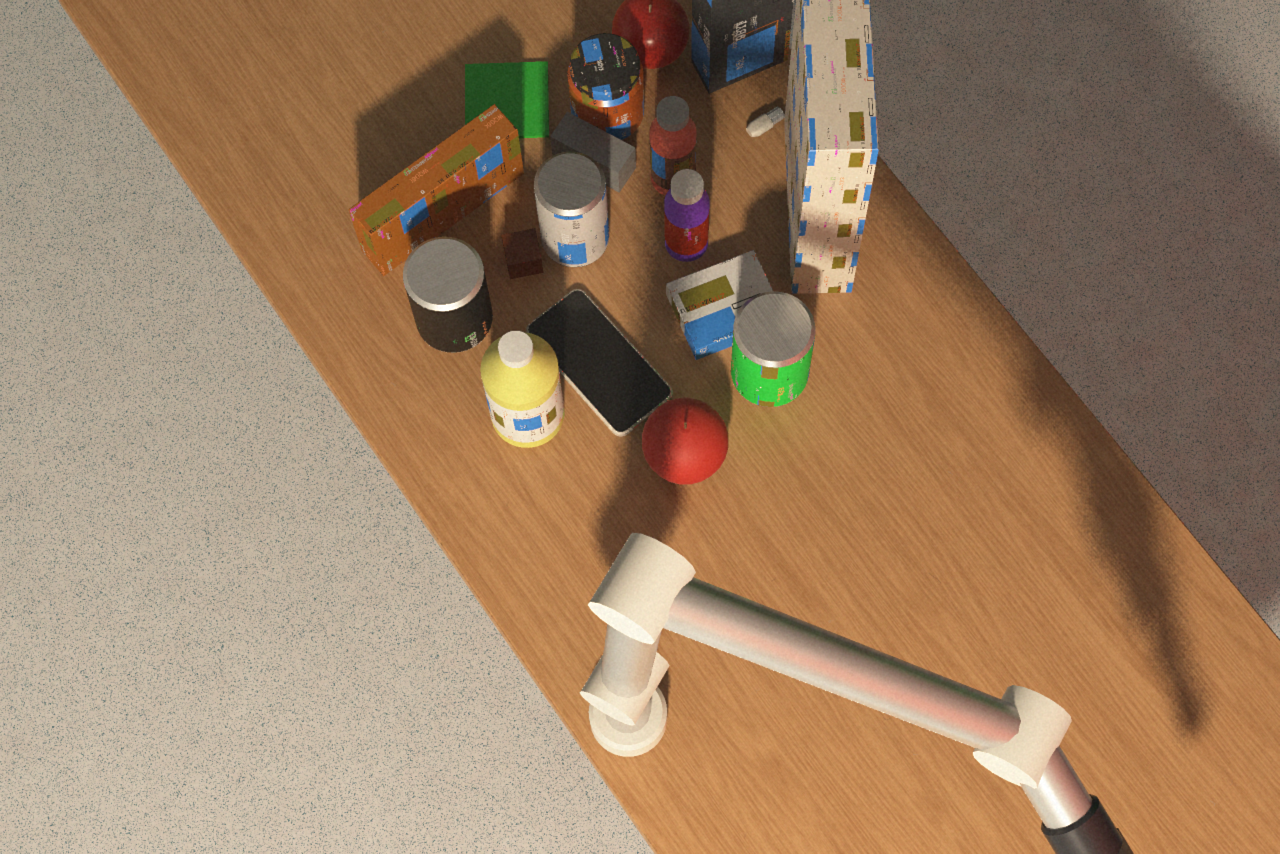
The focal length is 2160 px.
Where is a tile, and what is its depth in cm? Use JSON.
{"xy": [510, 94], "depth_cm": 215.0}
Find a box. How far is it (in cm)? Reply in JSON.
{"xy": [715, 301], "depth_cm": 204.6}
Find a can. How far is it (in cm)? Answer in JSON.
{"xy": [572, 208], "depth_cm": 197.6}
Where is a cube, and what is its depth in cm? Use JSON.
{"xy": [522, 253], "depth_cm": 205.9}
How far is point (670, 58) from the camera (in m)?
2.12
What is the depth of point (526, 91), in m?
2.15
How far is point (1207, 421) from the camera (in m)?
2.72
